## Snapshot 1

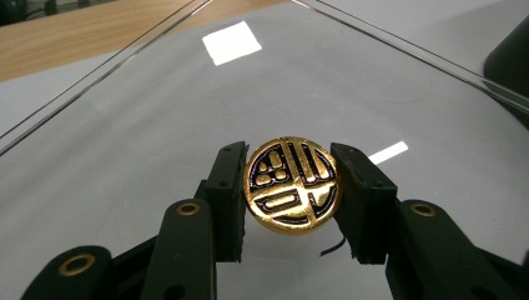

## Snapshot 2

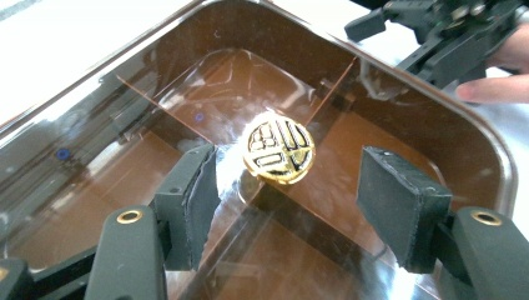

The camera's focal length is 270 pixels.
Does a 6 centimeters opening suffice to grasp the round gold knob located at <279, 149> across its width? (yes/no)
yes
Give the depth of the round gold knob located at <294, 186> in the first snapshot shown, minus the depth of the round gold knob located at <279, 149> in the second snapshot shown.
-3.4 centimeters
